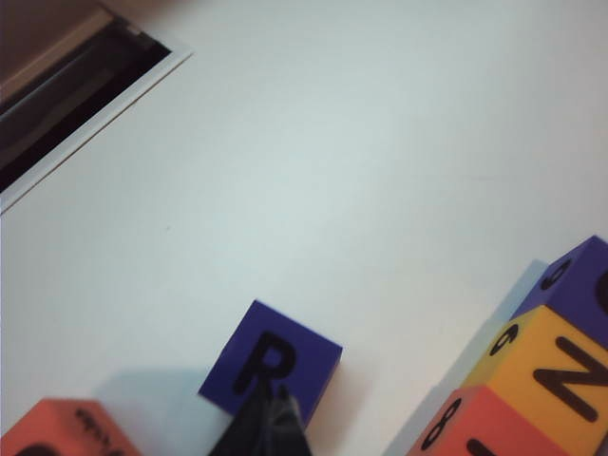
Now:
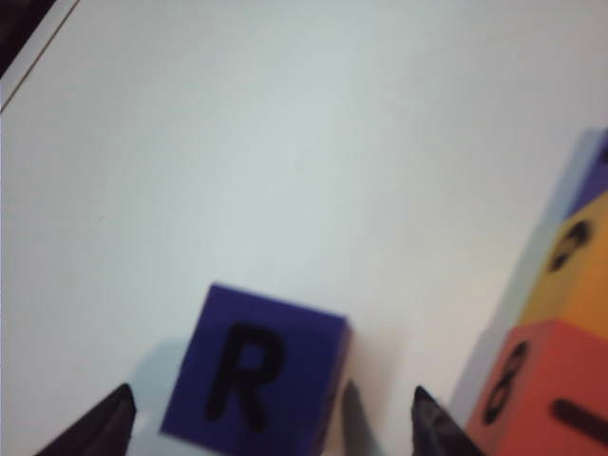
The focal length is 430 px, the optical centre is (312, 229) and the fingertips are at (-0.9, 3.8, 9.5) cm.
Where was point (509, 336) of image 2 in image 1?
[451, 394]
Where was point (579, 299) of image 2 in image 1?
[499, 375]
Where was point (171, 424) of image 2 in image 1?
[206, 390]
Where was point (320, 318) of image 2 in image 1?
[326, 343]
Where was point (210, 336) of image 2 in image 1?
[246, 336]
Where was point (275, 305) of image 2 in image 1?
[296, 326]
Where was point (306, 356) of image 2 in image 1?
[310, 367]
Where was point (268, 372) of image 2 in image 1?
[282, 372]
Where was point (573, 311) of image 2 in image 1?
[494, 382]
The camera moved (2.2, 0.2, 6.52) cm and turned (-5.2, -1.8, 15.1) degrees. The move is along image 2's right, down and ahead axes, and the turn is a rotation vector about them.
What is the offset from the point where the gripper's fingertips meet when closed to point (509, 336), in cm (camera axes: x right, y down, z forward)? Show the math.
Match in image 1: (451, 394)
Lens distortion: small
Corrected for the turn = (451, 394) rotated by (5.2, 1.8, -15.1) degrees = (495, 310)
Disparity in y = 310 − 336 = -26 px
Pixels from centre = 310 − 229 = 81 px
Depth = (focal length × move down − pixels from centre × move ahead) ÷ disparity = (430 × 0.2 − 81 × 6.52) ÷ (-26) = (86 − 528.12) ÷ (-26) = -442.12 ÷ (-26) = 17.0 cm
Right of the camera = (x − centre x) × depth ÷ focal length = (509 − 312) × 17.0 ÷ 430 = 7.8 cm
Down from the camera = (y − centre y) × depth ÷ focal length = (336 − 229) × 17.0 ÷ 430 = 4.2 cm
Offset = (right, down, depth) − fingertips = (7.8, 4.2, 17.0) − (-0.9, 3.8, 9.5) = (8.7, 0.4, 7.5) cm
Between the fingers? no
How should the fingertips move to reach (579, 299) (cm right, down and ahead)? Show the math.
Match in image 1: (499, 375)
Lens distortion: small
Corrected for the turn = (499, 375) rotated by (5.2, 1.8, -15.1) degrees = (538, 280)
Disparity in x = 538 − 579 = -41 px
Pixels from centre = 538 − 312 = 226 px
Depth = (focal length × move right − pixels from centre × move ahead) ÷ disparity = (430 × 2.2 − 226 × 6.52) ÷ (-41) = (946 − 1473.52) ÷ (-41) = -527.52 ÷ (-41) = 12.9 cm
Right of the camera = (x − centre x) × depth ÷ focal length = (579 − 312) × 12.9 ÷ 430 = 8.0 cm
Down from the camera = (y − centre y) × depth ÷ focal length = (299 − 229) × 12.9 ÷ 430 = 2.1 cm
Offset = (right, down, depth) − fingertips = (8.0, 2.1, 12.9) − (-0.9, 3.8, 9.5) = (8.9, -1.7, 3.4) cm
Between the fingers? no
